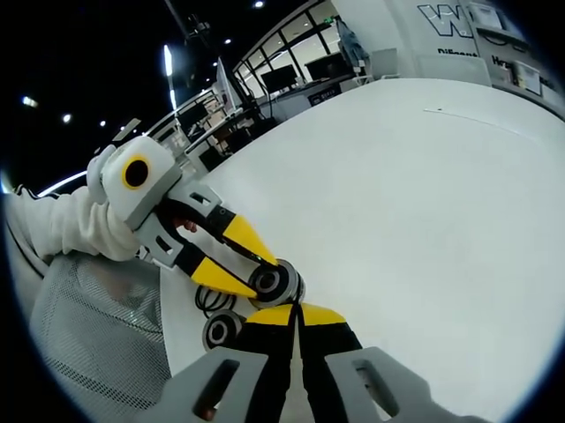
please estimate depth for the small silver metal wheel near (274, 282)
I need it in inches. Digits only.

5

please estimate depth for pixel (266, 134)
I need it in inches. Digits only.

23

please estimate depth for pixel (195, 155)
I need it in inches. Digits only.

143

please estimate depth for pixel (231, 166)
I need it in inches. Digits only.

18

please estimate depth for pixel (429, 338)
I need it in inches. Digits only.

3

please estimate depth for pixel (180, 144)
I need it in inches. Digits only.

167

